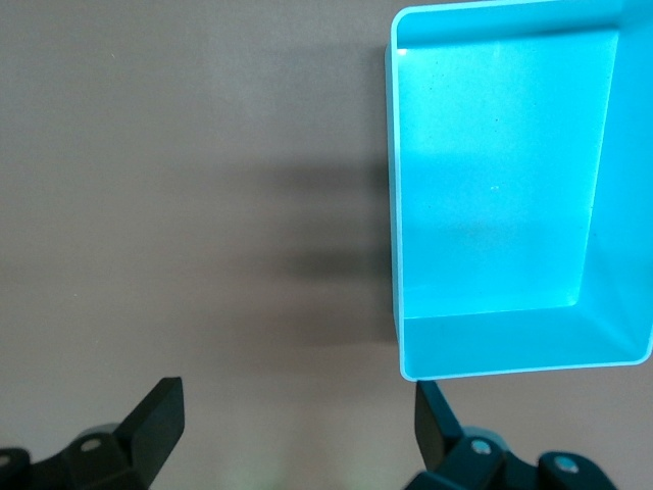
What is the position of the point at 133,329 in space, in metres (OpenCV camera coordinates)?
(-0.237, 0.100, 0.475)

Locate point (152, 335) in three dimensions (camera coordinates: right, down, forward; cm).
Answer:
(-21.5, 10.8, 47.8)

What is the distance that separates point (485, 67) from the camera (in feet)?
1.240

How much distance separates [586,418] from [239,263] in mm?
502

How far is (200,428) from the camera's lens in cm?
52.9

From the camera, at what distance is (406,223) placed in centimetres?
43.2

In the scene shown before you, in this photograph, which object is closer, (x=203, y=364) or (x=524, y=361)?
(x=524, y=361)

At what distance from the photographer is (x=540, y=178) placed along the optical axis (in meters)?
0.415

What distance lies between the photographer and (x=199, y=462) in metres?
0.551

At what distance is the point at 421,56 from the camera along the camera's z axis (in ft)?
1.227

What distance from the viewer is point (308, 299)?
46.3 centimetres

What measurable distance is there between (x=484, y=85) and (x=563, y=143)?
0.106 metres

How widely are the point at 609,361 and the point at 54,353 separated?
0.622m

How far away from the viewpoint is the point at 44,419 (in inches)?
20.51

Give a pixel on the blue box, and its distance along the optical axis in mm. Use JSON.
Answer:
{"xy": [394, 235], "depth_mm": 364}

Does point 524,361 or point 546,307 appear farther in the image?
point 546,307

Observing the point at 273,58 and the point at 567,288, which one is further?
the point at 567,288

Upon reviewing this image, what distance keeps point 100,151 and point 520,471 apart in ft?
1.457
